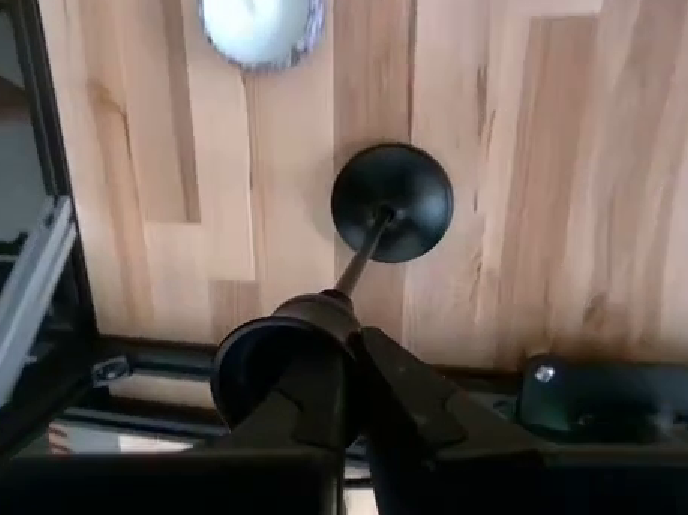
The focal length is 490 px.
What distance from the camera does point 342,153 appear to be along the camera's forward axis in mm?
286

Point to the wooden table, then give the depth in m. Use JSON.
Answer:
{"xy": [571, 171], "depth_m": 0.271}

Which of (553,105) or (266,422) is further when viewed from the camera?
(553,105)

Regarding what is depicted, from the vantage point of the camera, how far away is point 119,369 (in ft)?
1.083

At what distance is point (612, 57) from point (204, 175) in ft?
0.764

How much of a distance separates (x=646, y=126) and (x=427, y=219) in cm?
11.9

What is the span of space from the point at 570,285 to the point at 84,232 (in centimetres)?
31.8

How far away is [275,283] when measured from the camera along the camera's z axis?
0.320 metres

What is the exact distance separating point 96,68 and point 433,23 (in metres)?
0.203

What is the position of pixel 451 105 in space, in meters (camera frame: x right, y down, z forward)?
(0.058, -0.083, 0.269)

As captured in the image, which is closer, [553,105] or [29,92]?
[553,105]

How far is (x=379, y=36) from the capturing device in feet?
0.862

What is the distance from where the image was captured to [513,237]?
28.7cm

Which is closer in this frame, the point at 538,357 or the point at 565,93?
the point at 565,93

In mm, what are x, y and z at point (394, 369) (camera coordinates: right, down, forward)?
(8, 19, 82)

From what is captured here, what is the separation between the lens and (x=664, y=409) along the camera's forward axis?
0.275 m

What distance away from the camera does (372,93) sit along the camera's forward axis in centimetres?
27.3

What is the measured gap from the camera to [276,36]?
0.244 m
